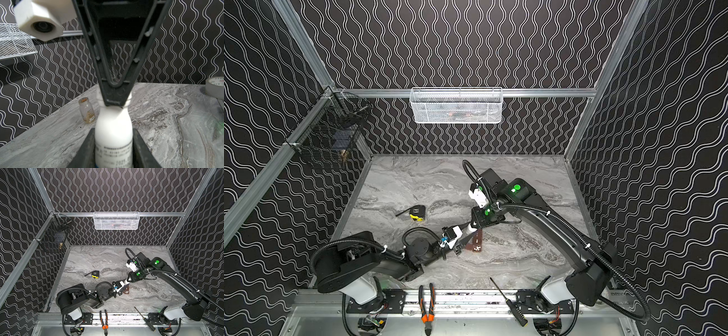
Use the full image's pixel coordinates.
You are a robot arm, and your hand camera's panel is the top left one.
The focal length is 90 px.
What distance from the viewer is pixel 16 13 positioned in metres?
0.087

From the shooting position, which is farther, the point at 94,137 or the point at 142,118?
the point at 142,118

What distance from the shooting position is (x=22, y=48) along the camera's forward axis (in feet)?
1.233

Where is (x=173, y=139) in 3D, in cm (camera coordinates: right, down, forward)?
(17.1, 14.3, 26.2)

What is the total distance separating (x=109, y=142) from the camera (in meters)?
0.072

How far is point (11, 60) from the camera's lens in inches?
17.79

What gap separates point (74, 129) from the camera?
0.393 m

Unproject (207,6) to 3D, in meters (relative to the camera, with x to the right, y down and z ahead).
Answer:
(0.390, -0.295, 0.354)

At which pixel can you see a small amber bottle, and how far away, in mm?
[87,110], 380 mm

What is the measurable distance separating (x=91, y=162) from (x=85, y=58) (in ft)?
2.505

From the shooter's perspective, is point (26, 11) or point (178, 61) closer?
point (26, 11)

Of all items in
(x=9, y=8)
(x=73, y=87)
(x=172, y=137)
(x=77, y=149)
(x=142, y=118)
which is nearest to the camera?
(x=172, y=137)

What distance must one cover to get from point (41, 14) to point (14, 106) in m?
0.566

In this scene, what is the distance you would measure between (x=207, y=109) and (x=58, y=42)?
80.4cm

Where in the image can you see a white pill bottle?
(114, 130)

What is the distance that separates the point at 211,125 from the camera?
0.876 ft

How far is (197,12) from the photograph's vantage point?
37.6 cm

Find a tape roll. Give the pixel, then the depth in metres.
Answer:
(219, 87), 0.331 metres

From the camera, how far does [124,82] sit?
6.3cm

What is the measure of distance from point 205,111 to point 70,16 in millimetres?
447
